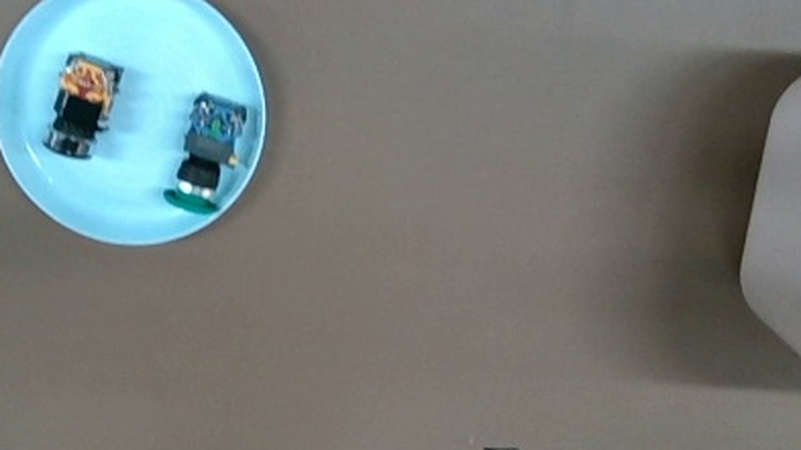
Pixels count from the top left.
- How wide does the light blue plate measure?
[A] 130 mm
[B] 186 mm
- B
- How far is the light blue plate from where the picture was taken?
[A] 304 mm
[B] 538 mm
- B
